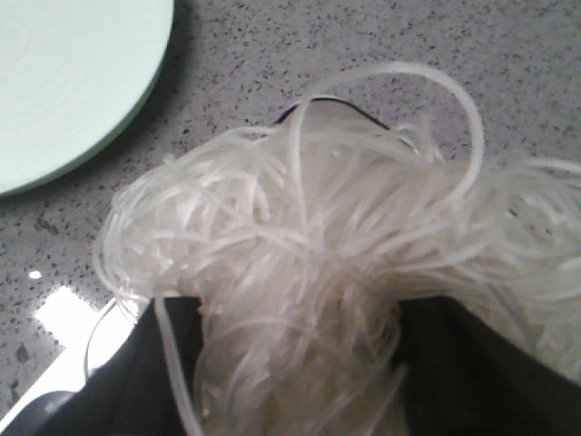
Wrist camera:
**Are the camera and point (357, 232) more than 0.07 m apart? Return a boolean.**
True

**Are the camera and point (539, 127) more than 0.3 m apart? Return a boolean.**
False

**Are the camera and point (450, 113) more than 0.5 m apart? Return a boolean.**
False

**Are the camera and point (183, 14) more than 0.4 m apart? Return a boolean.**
False

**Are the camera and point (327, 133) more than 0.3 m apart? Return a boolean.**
False

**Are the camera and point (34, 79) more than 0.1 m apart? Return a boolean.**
True

